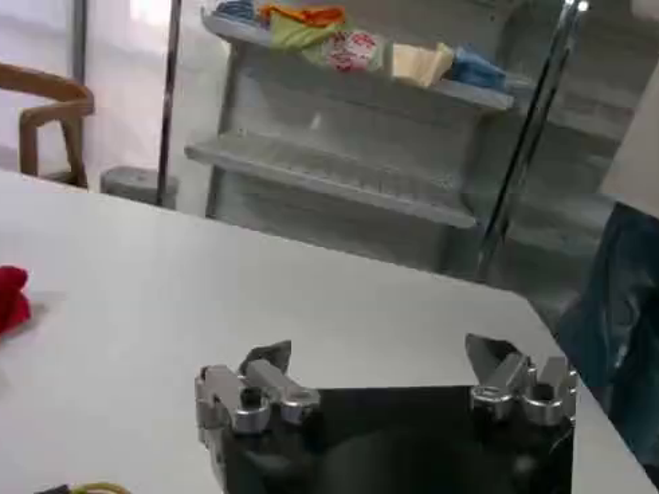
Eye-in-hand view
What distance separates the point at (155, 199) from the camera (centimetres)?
167.8
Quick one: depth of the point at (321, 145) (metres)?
1.659
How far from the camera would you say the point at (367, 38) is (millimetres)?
1201
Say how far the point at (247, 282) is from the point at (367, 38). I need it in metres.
0.926
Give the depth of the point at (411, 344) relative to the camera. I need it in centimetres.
47.3
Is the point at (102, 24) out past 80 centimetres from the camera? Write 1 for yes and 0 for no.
1
